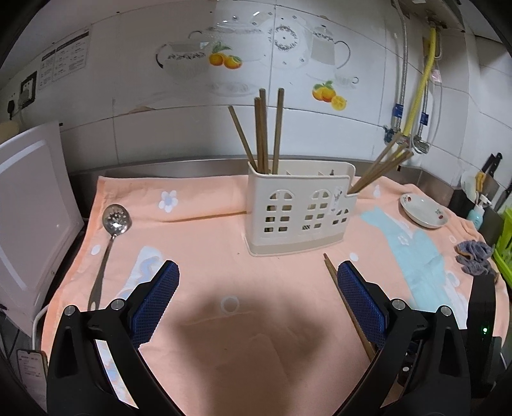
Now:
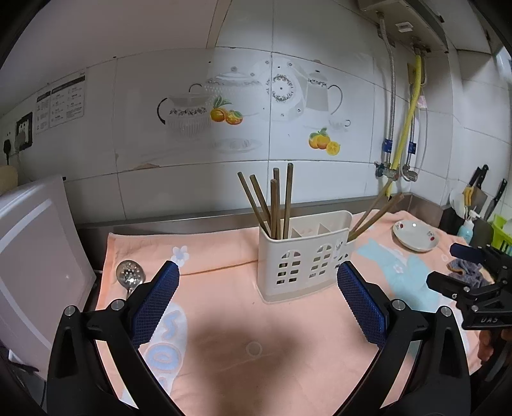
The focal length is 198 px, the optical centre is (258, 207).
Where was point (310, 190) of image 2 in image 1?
[311, 145]
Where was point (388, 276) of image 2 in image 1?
[392, 246]
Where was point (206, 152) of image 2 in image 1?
[203, 95]
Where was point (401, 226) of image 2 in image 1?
[408, 199]
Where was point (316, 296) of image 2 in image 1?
[310, 254]
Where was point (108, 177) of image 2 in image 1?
[104, 122]
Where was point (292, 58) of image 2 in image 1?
[296, 12]
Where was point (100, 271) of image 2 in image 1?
[90, 219]
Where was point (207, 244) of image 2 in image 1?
[198, 189]
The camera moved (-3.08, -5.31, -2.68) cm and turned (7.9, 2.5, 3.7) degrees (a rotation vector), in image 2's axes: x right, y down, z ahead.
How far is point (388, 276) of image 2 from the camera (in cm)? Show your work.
In image 1: (392, 246)
Lens distortion: too large to triangulate
Depth ≈ 37.9 cm
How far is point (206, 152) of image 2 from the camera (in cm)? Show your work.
In image 1: (203, 95)
Lens distortion: too large to triangulate
Depth ≈ 37.5 cm
